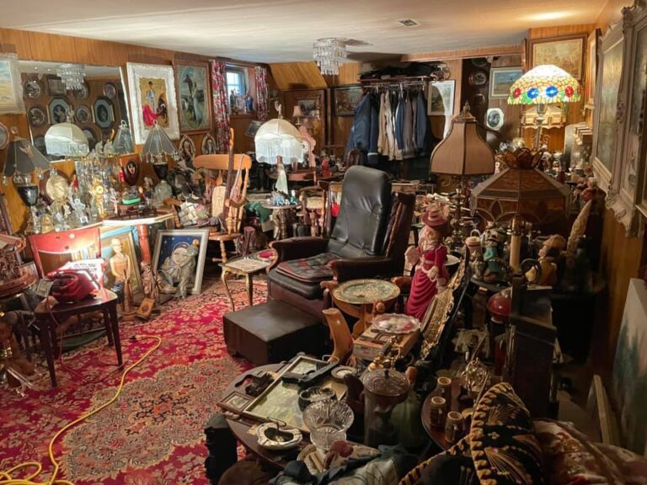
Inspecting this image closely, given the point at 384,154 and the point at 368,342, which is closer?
the point at 368,342

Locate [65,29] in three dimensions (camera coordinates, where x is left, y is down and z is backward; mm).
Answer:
(1997, -1645, -3711)

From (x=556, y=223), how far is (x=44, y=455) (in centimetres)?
304

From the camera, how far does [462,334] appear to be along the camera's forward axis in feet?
7.26

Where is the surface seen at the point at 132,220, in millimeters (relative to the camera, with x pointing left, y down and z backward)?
(1679, -196, -4223)

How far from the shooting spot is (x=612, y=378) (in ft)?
6.08

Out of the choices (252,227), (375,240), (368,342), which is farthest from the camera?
(252,227)

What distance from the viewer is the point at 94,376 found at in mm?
3143

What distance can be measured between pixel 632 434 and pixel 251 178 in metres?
5.30

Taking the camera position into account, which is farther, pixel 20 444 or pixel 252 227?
pixel 252 227

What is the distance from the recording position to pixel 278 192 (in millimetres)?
5398

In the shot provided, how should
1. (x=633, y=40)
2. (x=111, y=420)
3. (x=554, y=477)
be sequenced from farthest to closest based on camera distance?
(x=111, y=420)
(x=633, y=40)
(x=554, y=477)

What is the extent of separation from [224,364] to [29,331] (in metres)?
1.47

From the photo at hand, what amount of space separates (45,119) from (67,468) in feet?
9.29

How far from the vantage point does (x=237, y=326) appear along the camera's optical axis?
317 centimetres

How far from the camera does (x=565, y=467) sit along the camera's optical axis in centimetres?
110

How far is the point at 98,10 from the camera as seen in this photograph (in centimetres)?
304

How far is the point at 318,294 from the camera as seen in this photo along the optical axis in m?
3.31

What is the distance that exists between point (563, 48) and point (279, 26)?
250cm

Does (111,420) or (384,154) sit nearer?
(111,420)

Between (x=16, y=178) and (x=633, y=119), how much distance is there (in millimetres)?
3918

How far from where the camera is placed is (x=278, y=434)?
1.78 metres

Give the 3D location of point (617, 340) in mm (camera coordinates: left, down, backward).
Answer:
(-1215, 406, -1985)
